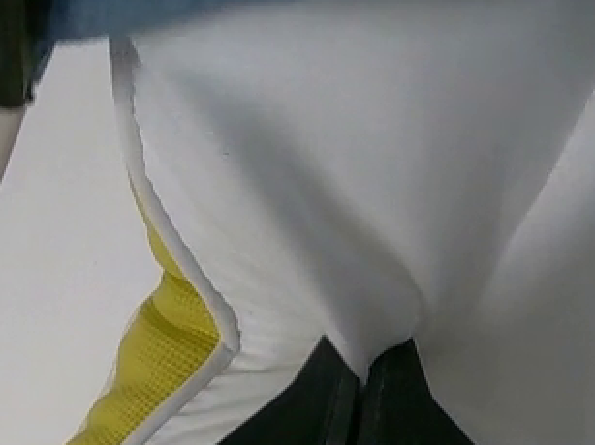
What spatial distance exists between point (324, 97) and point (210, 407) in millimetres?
66

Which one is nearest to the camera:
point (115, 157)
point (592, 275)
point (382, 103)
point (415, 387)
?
point (415, 387)

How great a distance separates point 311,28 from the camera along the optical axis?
0.156 metres

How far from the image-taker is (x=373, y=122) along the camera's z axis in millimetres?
161

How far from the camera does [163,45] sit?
15.4cm

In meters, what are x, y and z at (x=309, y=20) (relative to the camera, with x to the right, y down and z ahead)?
(0.003, -0.041, 0.156)

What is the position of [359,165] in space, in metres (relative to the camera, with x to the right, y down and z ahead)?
(0.013, -0.012, 0.159)

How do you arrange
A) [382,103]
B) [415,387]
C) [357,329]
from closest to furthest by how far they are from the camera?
[415,387] → [357,329] → [382,103]

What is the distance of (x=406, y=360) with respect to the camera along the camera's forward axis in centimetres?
12.1

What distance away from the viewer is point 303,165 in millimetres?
154

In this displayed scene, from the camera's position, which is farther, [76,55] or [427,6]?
[76,55]

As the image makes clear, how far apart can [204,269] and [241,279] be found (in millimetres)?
10

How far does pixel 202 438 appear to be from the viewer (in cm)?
14.9

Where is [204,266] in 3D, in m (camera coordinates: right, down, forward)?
(-0.019, 0.009, 0.160)

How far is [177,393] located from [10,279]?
1.306 feet

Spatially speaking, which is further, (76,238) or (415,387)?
(76,238)

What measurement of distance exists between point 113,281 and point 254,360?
1.080 ft

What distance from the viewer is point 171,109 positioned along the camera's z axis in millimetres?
156

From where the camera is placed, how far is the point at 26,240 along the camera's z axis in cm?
51.3

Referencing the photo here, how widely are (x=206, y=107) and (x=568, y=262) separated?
140 mm

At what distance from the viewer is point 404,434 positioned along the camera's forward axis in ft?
0.292

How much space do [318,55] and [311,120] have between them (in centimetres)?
1.4
